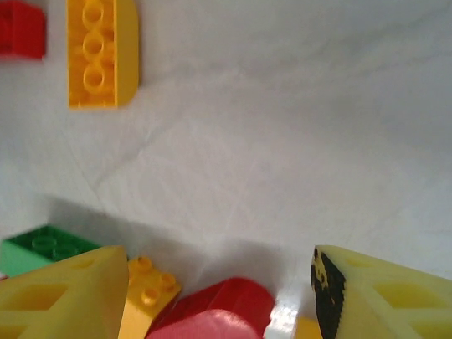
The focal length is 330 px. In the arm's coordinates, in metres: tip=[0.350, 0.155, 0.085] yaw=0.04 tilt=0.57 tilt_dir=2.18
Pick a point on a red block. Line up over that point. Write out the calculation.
Red block: at (1, 29)
Where the gripper would land: (266, 213)
Offset right in the image ≈ -0.148 m
Offset up in the image ≈ 0.102 m
Image right, in the arm's axes = (cos(yaw), sin(yaw)) = (cos(0.04), sin(0.04)) = (0.999, 0.040)
Image up, in the arm's axes = (-sin(yaw), cos(yaw)) = (-0.040, 0.999)
Move = offset right × image right + offset up × image up = -0.148 × (0.999, 0.040) + 0.102 × (-0.040, 0.999) = (-0.152, 0.096) m
Goal = tip + move = (0.350, 0.155) + (-0.152, 0.096) = (0.198, 0.251) m
Distance to move = √((-0.152)² + 0.096²) = 0.180 m
Already lined up (within 0.02 m)? 0.180 ≥ 0.02, so no
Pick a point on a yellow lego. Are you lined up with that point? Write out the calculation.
Yellow lego: at (103, 48)
Where the gripper would land: (266, 213)
Offset right in the image ≈ -0.075 m
Offset up in the image ≈ 0.082 m
Image right, in the arm's axes = (cos(yaw), sin(yaw)) = (cos(0.04), sin(0.04)) = (0.999, 0.040)
Image up, in the arm's axes = (-sin(yaw), cos(yaw)) = (-0.040, 0.999)
Move = offset right × image right + offset up × image up = -0.075 × (0.999, 0.040) + 0.082 × (-0.040, 0.999) = (-0.078, 0.079) m
Goal = tip + move = (0.350, 0.155) + (-0.078, 0.079) = (0.272, 0.234) m
Distance to move = √((-0.078)² + 0.079²) = 0.111 m
Lined up (within 0.02 m)? 0.111 ≥ 0.02, so no
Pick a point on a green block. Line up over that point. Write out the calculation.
Green block: at (32, 250)
Where the gripper would land: (266, 213)
Offset right in the image ≈ -0.126 m
Offset up in the image ≈ -0.024 m
Image right, in the arm's axes = (cos(yaw), sin(yaw)) = (cos(0.04), sin(0.04)) = (0.999, 0.040)
Image up, in the arm's axes = (-sin(yaw), cos(yaw)) = (-0.040, 0.999)
Move = offset right × image right + offset up × image up = -0.126 × (0.999, 0.040) + (-0.024) × (-0.040, 0.999) = (-0.125, -0.029) m
Goal = tip + move = (0.350, 0.155) + (-0.125, -0.029) = (0.225, 0.126) m
Distance to move = √((-0.125)² + (-0.029)²) = 0.128 m
Already lined up (within 0.02 m)? 0.128 ≥ 0.02, so no
